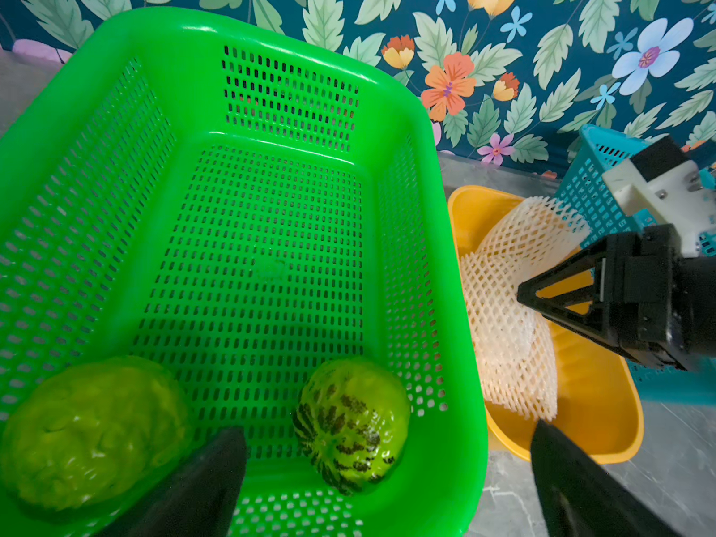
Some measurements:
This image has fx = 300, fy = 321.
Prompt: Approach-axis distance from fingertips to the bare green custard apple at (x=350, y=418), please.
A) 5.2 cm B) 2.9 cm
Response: A)

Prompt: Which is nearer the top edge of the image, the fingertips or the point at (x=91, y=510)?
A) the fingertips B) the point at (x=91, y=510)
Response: A)

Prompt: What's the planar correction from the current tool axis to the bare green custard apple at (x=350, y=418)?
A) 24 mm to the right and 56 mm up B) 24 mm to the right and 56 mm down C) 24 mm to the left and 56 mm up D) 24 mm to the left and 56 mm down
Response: D)

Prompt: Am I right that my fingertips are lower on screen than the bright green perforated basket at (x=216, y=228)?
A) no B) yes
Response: B)

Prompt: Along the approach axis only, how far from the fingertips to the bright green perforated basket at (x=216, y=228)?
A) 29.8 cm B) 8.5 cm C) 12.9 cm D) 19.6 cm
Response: D)

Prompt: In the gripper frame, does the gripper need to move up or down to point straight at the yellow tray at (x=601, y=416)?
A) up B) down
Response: B)

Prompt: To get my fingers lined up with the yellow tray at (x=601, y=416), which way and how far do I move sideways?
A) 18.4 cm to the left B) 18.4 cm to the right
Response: B)

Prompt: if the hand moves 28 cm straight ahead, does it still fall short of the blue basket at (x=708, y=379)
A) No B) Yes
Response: A)

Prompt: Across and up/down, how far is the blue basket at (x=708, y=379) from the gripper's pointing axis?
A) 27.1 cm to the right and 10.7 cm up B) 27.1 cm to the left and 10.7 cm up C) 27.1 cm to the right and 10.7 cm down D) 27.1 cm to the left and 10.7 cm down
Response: C)

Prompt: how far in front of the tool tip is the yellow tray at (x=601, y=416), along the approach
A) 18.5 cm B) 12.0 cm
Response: B)

